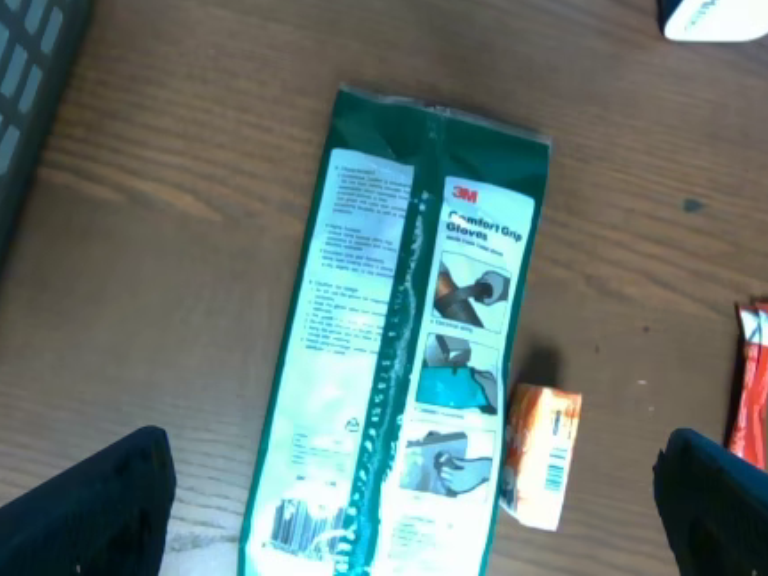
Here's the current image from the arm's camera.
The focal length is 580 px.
A hand reaching in from which edge of the photo is less likely to knock the small orange box located at (543,422), left or right?
Answer:
left
If I add a logo on one half, which half keeps it off the small orange box located at (543,422), right or left?
Answer:
left
